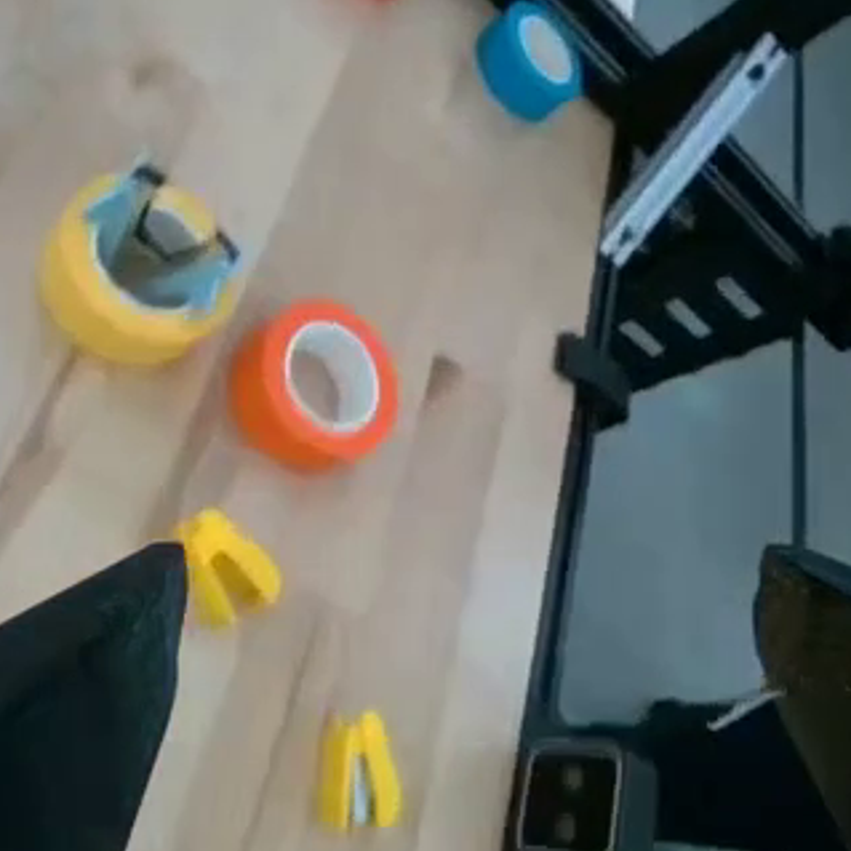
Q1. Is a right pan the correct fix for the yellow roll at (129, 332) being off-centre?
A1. no

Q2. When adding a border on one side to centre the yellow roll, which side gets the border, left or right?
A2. left

